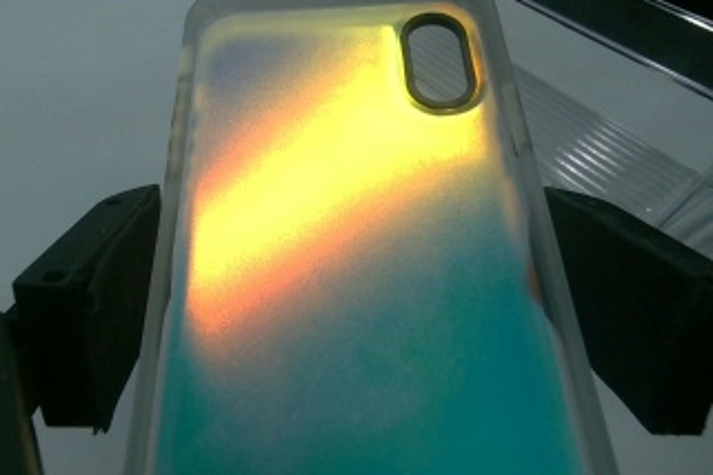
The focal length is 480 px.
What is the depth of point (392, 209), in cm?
8.4
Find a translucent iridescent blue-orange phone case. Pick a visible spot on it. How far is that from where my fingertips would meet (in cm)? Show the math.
Where the fingertips would meet: pixel (338, 240), depth ≈ 11.4 cm
Translucent iridescent blue-orange phone case: pixel (360, 347), depth ≈ 7.6 cm
Forward = object depth − fingertip depth = 7.6 − 11.4 = -3.8 cm
Right of the fingertips ≈ 0.0 cm
Down from the fingertips ≈ 1.5 cm
Straight-line distance = √(forward² + right² + down²) = √((-3.8)² + 0.0² + 1.5²) = 4.1 cm
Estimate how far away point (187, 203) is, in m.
0.090
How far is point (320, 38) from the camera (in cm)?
9.9
